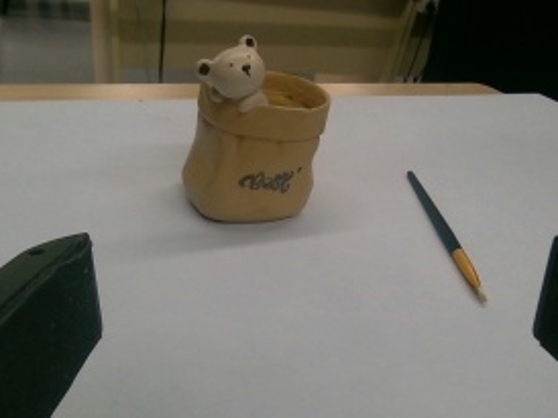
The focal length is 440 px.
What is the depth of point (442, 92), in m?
0.65
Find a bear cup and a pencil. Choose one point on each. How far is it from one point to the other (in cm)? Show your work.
Bear cup: at (247, 168), depth ≈ 25.3 cm
Pencil: at (447, 235), depth ≈ 29.9 cm
Offset in the image plane ≈ 13.8 cm
Depth offset = 29.9 - 25.3 = 4.6 cm
Straight-line distance = √(offset in the image plane² + depth offset²) = √(13.8² + 4.6²) = 14.5 cm
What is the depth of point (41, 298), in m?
0.07
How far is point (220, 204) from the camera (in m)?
0.27
